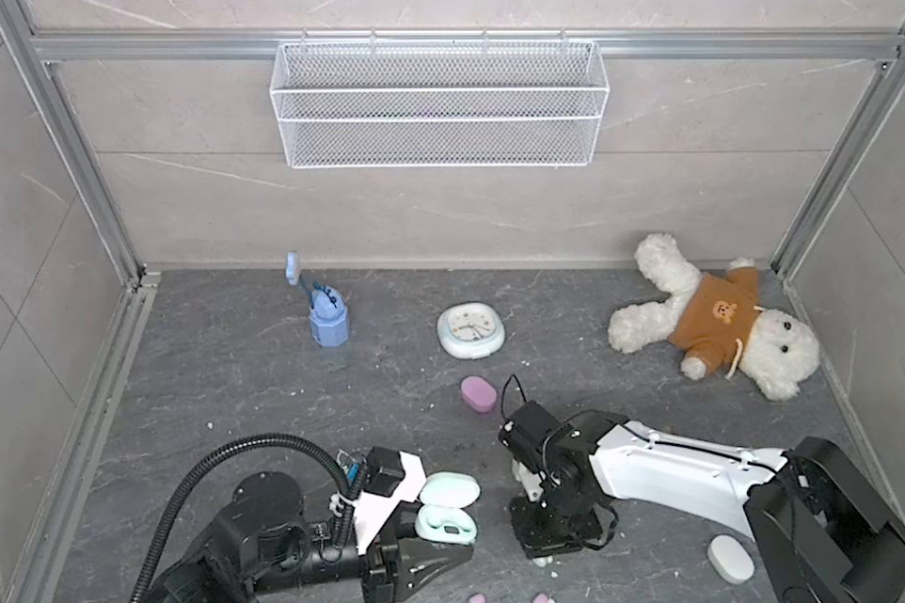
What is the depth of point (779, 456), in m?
0.532
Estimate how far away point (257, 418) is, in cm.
103.7
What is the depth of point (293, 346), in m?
1.120
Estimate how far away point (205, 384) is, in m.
1.076
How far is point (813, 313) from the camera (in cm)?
122.1
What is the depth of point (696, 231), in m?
1.224
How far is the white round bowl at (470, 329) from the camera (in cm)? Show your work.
Edge pixels: (436, 329), (505, 329)
Actual size ≈ 11.1 cm
Size in the image = 505 − 436 = 69 px
Focal length ≈ 690 px
Distance from the camera = focal length × actual size / size in the image = 690 × 11.1 / 69 = 111.0 cm
